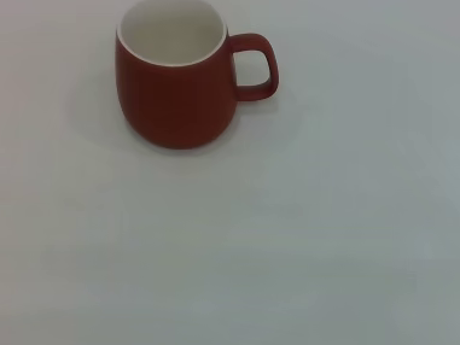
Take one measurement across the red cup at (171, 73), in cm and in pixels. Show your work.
True size ≈ 10.2 cm
Endpoints: (123, 111), (227, 31)
Apparent size = √((227 − 123)² + (111 − 31)²) = 131 px
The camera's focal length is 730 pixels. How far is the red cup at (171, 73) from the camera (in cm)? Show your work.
Depth = focal length × true size / apparent size = 730 × 10.2 / 131 = 56.8 cm
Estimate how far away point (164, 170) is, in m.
0.57
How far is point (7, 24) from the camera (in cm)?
63.2
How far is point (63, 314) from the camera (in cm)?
50.1
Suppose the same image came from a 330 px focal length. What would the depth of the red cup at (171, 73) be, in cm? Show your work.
Depth = focal length × true size / apparent size = 330 × 10.2 / 131 = 25.7 cm
